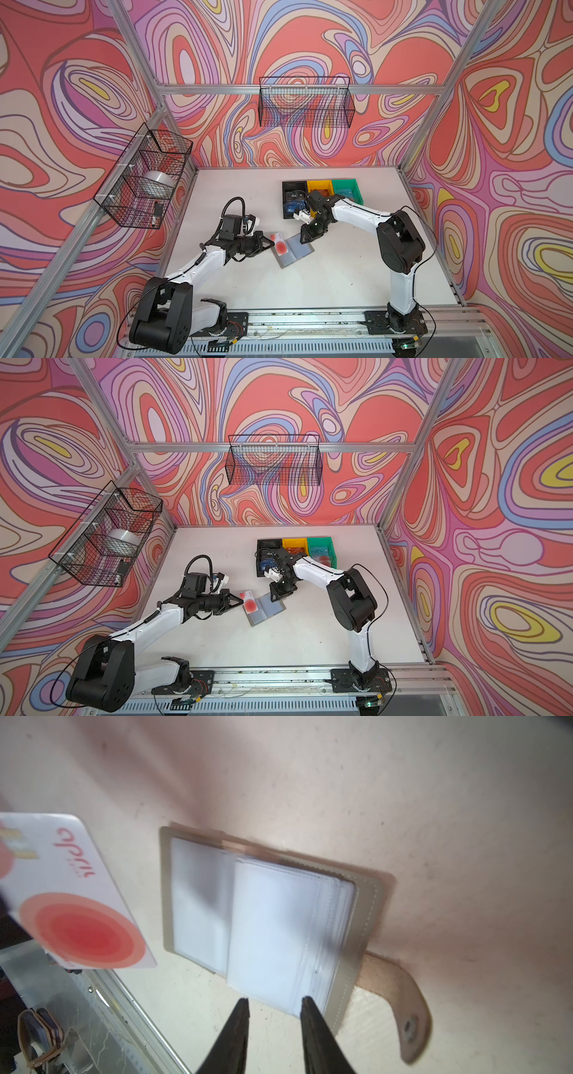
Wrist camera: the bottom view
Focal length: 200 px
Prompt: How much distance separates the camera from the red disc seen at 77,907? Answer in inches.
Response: 3.8

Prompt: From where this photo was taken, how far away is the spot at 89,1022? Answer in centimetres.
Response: 36.1

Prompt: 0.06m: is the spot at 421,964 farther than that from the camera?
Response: yes

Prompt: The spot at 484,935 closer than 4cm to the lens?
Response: no

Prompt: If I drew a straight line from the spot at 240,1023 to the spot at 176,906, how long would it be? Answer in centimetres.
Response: 11.6

